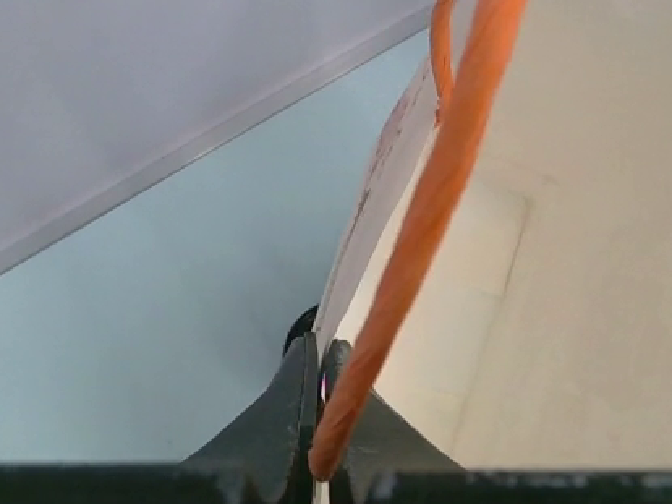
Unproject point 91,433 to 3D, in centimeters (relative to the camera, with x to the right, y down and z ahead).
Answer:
(-22.2, 16.5, 56.5)

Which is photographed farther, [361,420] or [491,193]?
[491,193]

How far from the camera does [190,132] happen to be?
2.161ft

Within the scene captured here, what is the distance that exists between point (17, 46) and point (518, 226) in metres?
0.401

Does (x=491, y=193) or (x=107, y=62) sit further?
(x=107, y=62)

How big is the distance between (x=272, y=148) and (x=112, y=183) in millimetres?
170

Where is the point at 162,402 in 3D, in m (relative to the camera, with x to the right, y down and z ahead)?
(-0.158, 0.137, 0.570)

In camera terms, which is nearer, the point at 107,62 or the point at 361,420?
the point at 361,420

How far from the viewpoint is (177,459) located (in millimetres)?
550

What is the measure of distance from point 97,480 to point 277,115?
661mm

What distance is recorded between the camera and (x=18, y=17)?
457mm

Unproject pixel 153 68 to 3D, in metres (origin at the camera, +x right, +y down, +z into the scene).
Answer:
(-0.163, -0.162, 0.565)

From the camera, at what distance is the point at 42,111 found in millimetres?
535

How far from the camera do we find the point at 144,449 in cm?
55.6

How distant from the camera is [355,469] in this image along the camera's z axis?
71mm

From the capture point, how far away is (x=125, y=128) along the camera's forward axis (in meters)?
0.604

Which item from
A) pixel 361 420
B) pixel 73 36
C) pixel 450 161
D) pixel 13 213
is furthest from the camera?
pixel 13 213

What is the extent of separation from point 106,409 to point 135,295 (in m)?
0.110

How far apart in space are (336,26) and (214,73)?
138 millimetres

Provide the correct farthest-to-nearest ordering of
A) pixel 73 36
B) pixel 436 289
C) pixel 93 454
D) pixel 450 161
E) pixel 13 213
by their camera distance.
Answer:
pixel 13 213, pixel 93 454, pixel 73 36, pixel 436 289, pixel 450 161

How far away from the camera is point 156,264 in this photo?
62.1 cm

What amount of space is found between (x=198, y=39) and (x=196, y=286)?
0.226 meters

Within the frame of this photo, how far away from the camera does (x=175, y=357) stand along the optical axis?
58.5 cm
